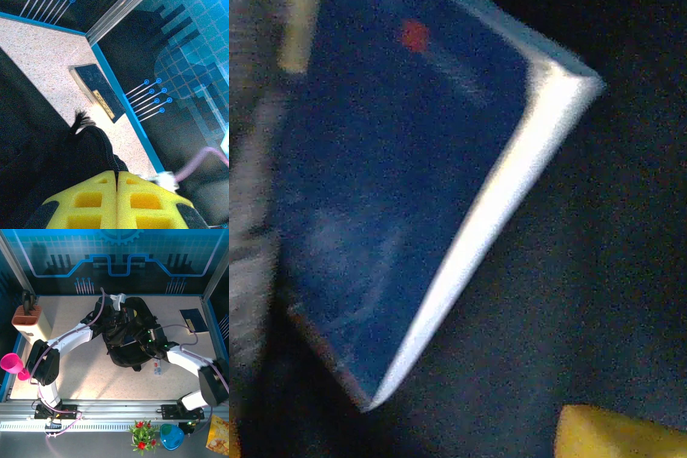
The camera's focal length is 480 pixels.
the dark blue book located at (x=400, y=191) distance (gripper tips) = 64 millimetres
